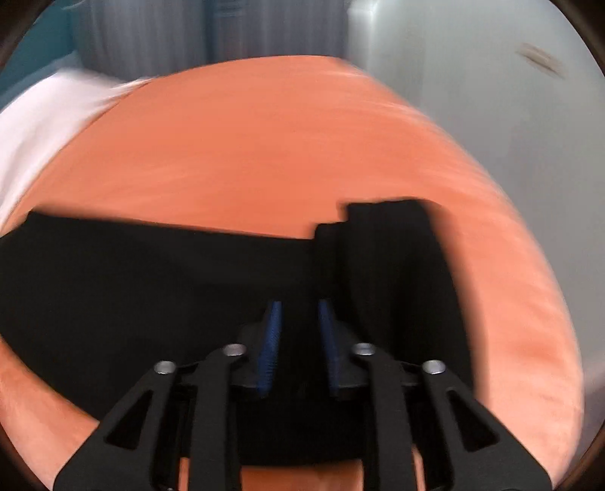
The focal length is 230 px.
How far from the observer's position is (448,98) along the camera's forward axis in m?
1.064

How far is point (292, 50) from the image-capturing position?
1.322 m

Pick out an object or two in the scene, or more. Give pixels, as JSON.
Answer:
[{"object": "pale wall", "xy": [472, 75]}, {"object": "pants", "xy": [151, 294]}]

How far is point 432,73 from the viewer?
3.670 ft

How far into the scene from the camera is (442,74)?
102.9 centimetres

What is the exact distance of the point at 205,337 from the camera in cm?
12.9

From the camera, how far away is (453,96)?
101.7 centimetres
